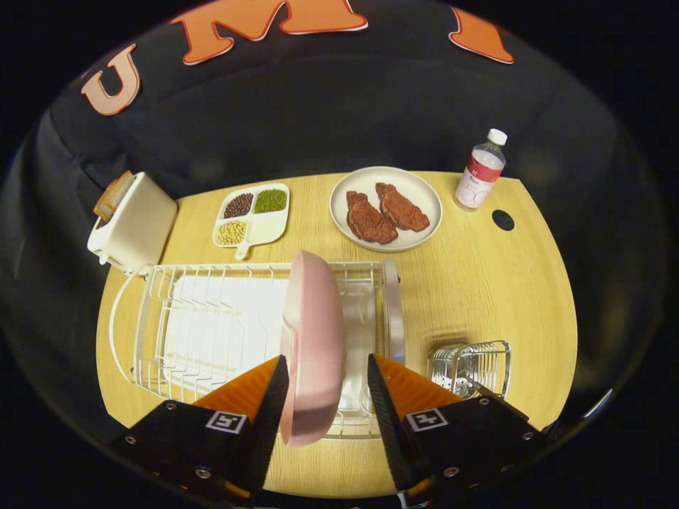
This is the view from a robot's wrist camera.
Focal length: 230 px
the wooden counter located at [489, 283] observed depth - 30.7 cm
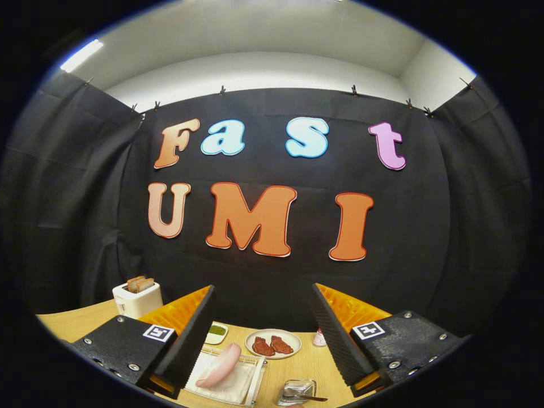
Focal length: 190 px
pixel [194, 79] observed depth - 95.5 cm
